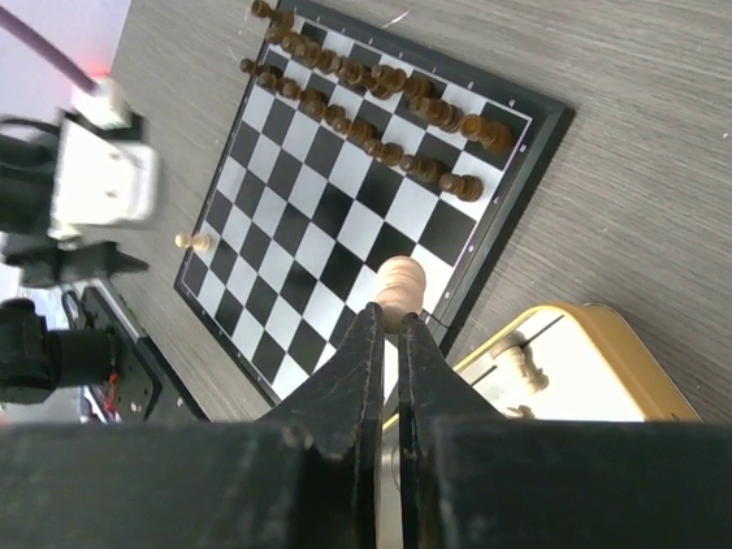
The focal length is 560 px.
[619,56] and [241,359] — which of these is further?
[241,359]

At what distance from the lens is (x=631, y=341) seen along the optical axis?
10.25 inches

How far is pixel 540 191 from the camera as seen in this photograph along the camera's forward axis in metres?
0.314

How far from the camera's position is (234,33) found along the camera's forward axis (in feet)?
1.731

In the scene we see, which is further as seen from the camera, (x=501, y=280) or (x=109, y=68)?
(x=109, y=68)

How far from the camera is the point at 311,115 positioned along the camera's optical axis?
0.394m

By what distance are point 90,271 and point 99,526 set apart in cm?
34.9

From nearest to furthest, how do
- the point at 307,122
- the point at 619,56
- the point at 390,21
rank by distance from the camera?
1. the point at 619,56
2. the point at 390,21
3. the point at 307,122

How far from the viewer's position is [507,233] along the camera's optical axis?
32.2 centimetres

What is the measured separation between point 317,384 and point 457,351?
0.859 feet

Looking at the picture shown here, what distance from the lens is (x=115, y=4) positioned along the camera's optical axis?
732mm

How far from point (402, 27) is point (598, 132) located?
16.9 centimetres

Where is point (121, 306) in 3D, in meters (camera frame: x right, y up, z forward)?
(-0.271, -0.035, 0.646)

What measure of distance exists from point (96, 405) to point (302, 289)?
14.40 inches

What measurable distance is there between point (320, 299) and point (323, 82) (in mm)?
161

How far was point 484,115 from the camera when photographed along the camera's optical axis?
12.69 inches

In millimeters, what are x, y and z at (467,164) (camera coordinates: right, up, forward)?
(61, 65, 329)

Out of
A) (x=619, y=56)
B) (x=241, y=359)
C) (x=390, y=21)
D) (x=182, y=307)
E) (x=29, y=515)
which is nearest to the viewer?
(x=29, y=515)

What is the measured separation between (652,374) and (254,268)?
1.014 ft

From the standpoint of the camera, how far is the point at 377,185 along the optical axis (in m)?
0.376

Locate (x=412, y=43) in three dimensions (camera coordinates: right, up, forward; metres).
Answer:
(0.031, 0.152, 0.365)

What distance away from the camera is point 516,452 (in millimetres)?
33

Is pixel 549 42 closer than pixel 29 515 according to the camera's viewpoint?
No
